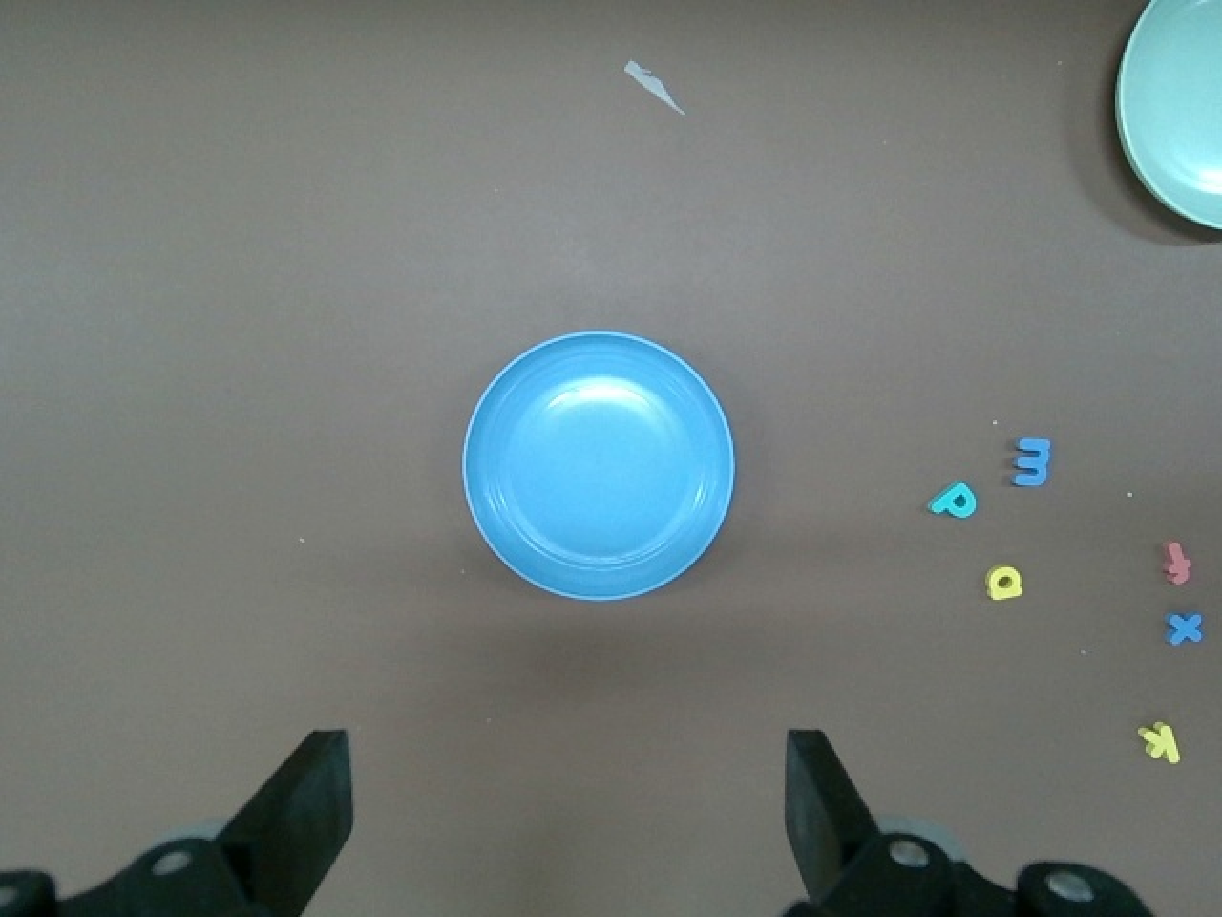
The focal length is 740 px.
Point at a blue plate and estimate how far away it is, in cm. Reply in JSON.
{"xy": [600, 447], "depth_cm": 55.5}
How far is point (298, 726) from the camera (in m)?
0.585
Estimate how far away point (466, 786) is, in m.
0.591
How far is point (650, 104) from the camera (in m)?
0.535
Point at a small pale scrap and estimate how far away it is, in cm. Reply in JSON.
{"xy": [634, 67], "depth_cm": 53.2}
